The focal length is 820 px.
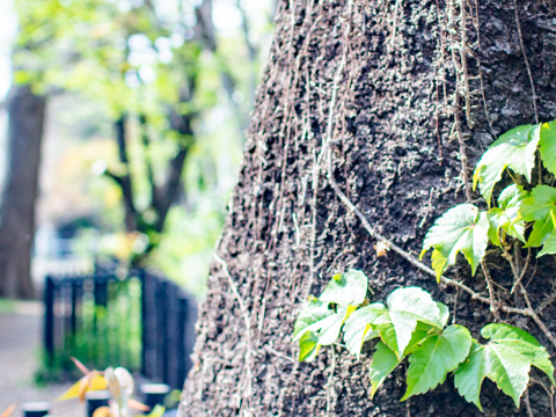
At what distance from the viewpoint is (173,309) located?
5.73 m

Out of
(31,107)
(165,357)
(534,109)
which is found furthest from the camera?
(31,107)

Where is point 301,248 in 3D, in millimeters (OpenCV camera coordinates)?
(47, 78, 1605)

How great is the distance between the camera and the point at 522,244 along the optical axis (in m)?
1.44

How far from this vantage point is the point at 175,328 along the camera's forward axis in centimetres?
540

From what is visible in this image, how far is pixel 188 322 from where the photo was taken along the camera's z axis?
16.3 feet

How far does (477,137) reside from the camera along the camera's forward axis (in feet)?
4.75

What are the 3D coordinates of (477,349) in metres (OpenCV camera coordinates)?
(0.34, 0.24, 1.39)

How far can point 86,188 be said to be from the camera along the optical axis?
44701 mm

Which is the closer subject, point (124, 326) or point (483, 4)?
point (483, 4)

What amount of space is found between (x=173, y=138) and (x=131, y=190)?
1695 millimetres

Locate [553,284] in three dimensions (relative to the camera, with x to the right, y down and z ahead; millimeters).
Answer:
(491, 135, 1446)

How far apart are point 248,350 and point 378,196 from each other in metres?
0.44

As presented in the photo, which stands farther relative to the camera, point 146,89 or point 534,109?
point 146,89

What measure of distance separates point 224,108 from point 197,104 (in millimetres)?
2008

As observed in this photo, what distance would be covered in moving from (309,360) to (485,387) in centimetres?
33

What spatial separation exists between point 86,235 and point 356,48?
126ft

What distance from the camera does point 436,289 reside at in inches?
57.7

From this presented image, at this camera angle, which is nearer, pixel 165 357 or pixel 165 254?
pixel 165 357

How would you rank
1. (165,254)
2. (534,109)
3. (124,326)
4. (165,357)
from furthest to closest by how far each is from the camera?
(165,254) > (124,326) > (165,357) > (534,109)

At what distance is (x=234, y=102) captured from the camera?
9.74 m

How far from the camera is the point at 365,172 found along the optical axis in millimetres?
1526

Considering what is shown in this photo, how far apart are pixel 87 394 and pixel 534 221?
1.45 meters
